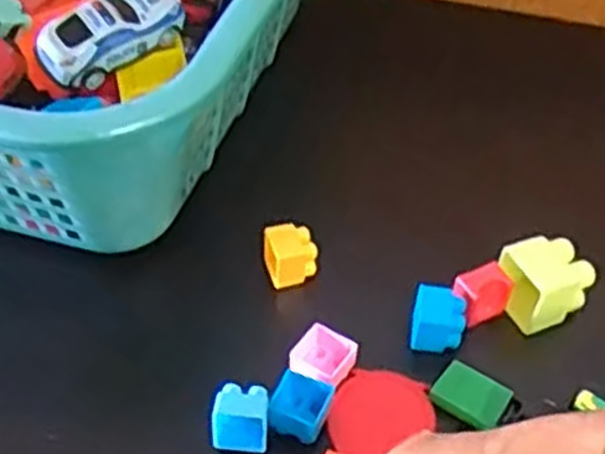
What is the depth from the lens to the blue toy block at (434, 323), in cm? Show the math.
Edges: (437, 285), (437, 354)
Real size across the line of sight: about 2.9 cm
Size in the image = 354 - 285 = 69 px
Focal length: about 860 px
Distance from the camera = focal length * real size / size in the image = 860 * 2.9 / 69 = 36.1 cm
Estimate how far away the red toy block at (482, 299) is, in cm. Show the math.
Edges: (455, 294), (507, 274)
Real size across the line of sight: about 2.4 cm
Size in the image = sqrt((507 - 455)^2 + (294 - 274)^2) = 56 px
Distance from the camera = focal length * real size / size in the image = 860 * 2.4 / 56 = 36.9 cm
